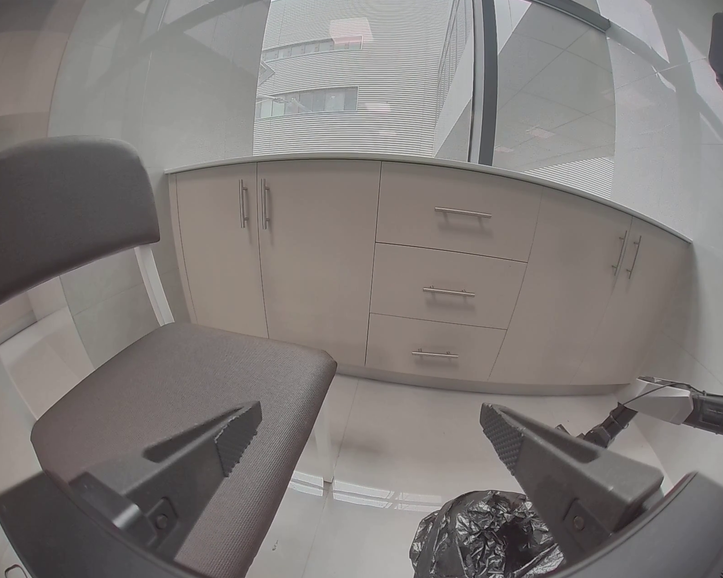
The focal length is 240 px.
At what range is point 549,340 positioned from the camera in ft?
2.14

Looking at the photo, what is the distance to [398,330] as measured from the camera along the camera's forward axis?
736 millimetres

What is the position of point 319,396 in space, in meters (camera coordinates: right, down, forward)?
(-0.055, 0.140, 0.286)

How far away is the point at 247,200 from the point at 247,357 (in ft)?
1.75

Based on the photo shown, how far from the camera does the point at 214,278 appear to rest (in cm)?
78.5

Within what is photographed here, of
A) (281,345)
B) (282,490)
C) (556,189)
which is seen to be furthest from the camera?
(556,189)

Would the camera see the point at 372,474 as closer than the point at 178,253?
Yes

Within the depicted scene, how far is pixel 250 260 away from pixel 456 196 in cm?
65.0

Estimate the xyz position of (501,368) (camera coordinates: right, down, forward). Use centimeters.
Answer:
(49.0, 27.8, 72.4)

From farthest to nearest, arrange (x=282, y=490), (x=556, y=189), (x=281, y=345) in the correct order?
(x=556, y=189) → (x=281, y=345) → (x=282, y=490)

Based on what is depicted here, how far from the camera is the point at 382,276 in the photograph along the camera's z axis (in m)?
0.68

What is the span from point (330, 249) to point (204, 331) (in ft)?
1.33

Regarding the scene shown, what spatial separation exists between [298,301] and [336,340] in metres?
0.18

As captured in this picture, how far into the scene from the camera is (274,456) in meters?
0.19

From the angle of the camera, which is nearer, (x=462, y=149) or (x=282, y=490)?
(x=282, y=490)

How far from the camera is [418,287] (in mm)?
674

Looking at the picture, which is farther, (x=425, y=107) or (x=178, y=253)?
(x=425, y=107)

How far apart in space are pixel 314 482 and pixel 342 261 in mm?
626

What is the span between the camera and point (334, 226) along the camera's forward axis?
649 millimetres

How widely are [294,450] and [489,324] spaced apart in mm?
663

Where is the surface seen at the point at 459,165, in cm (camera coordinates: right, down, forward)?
(24.7, -31.6, 53.2)

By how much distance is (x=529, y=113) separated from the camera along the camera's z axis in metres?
0.76

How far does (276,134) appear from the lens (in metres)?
1.04
